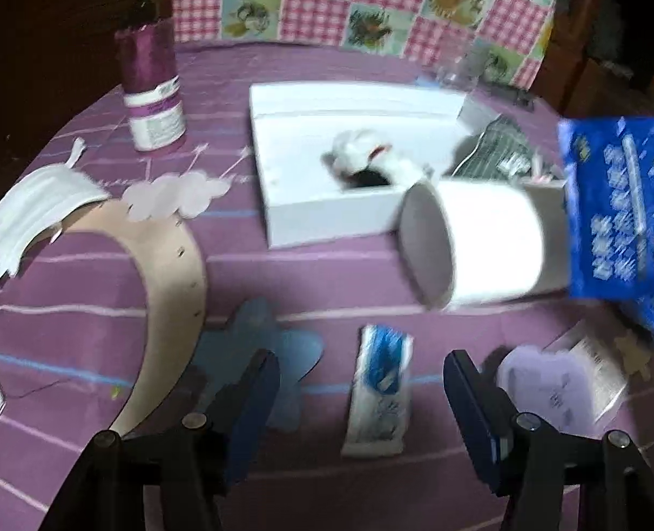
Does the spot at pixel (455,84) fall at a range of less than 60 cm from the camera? yes
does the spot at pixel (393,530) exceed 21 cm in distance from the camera no
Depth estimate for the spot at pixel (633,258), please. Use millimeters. 113 mm
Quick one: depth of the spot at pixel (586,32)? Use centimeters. 40.9 cm
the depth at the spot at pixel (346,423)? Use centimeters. 14.5 cm
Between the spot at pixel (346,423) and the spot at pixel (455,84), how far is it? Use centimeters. 54.1 cm
